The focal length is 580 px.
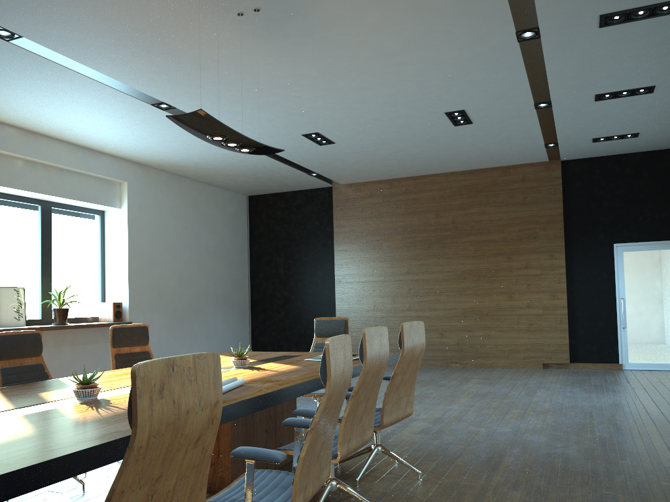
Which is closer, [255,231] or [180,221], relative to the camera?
[180,221]

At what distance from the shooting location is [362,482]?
13.4 ft

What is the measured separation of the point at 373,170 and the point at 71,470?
936 centimetres

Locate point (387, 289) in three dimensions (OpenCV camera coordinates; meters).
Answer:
(1.03, 0.23, 11.51)

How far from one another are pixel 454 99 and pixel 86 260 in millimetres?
6217

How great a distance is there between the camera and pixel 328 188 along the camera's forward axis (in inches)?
480

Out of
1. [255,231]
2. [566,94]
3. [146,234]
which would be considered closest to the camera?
[566,94]

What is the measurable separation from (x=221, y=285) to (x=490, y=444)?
789 cm

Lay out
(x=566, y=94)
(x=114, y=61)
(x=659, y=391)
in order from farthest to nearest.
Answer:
(x=659, y=391) → (x=566, y=94) → (x=114, y=61)

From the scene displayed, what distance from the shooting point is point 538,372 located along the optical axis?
9.87 metres

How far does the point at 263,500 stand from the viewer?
8.31ft

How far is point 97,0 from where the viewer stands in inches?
180

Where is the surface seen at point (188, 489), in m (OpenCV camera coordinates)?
(-0.49, 0.70, 1.92)

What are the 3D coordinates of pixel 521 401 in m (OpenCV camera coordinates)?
(2.29, 1.52, 7.11)

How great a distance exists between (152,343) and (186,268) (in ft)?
5.33

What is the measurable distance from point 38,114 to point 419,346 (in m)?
5.83

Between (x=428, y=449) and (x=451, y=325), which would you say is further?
(x=451, y=325)

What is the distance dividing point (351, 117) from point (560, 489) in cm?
536

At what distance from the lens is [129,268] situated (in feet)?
31.2

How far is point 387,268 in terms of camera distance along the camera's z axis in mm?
11513

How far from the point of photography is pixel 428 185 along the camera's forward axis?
11.2m

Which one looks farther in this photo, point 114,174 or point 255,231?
point 255,231

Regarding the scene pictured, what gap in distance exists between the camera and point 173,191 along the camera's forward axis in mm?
10607
